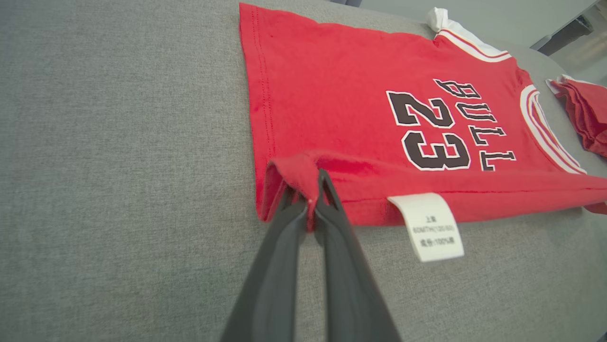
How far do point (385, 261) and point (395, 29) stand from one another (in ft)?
0.97

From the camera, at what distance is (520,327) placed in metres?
0.20

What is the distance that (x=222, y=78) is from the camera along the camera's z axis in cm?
19.4

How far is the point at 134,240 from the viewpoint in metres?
0.14

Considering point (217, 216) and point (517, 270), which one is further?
point (517, 270)

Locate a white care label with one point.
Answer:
(431,227)

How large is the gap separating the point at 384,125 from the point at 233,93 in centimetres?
13.9

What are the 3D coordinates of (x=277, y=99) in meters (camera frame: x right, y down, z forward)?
(-0.020, -0.054, 0.194)

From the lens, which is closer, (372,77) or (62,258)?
(62,258)

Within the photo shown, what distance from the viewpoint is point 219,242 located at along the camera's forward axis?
0.491 ft

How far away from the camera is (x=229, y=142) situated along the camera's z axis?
17.5cm

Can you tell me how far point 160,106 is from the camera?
17.2 centimetres

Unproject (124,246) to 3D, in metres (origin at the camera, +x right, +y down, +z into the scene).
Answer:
(-0.106, 0.050, 0.136)

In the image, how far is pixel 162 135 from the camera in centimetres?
16.4

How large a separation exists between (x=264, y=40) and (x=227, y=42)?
3.4 centimetres

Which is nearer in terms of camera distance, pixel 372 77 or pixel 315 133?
pixel 315 133

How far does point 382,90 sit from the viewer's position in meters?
0.24

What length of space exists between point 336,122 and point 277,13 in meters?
0.13
